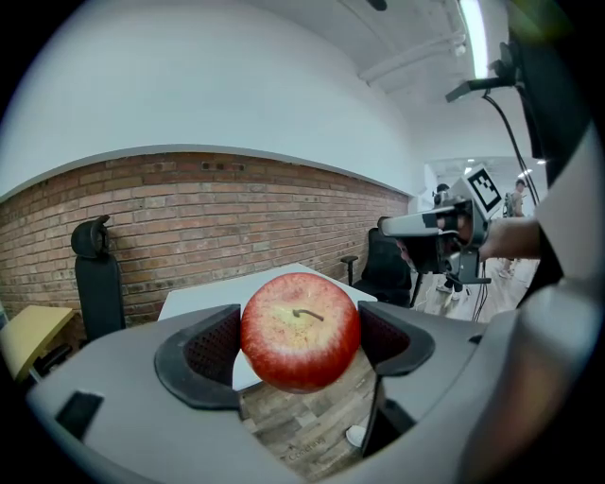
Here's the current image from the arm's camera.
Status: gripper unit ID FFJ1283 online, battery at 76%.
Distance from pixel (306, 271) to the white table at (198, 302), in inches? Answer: 22.6 in
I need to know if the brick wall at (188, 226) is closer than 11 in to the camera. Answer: no
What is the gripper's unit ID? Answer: FFJ1283
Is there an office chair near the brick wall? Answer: Yes, there is a black office chair by the wall.
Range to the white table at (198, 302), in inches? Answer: 19.6 in
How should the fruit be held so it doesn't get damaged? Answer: Grip it gently but firmly around its sides so it doesn't bruise or slip.
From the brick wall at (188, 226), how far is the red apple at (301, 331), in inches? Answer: 29.5 in
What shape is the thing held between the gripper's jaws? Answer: It is round, with a small dip at the top.
